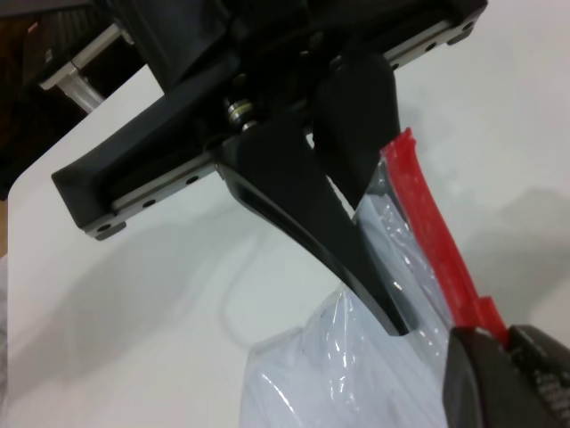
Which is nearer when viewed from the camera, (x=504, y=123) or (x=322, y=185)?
(x=322, y=185)

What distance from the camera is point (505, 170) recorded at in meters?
0.292

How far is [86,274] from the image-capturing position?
1.522 feet

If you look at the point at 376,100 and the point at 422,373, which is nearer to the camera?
the point at 376,100

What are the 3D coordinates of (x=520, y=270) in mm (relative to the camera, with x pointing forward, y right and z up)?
(259, 114, -25)

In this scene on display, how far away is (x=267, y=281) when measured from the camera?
34.4cm

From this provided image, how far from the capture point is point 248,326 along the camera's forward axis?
1.094 ft

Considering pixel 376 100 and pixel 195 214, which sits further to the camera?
pixel 195 214

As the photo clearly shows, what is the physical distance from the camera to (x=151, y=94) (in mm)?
575

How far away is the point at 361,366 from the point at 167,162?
0.552 feet

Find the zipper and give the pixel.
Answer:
(436, 241)

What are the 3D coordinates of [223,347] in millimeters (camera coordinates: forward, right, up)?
(336, -35, -80)

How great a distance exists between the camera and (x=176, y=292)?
1.269 feet

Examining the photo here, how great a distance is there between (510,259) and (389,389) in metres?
0.086

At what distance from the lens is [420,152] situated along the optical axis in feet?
1.087

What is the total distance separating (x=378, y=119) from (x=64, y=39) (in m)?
0.723

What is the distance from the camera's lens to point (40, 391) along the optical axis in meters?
0.414

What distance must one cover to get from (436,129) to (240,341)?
177mm
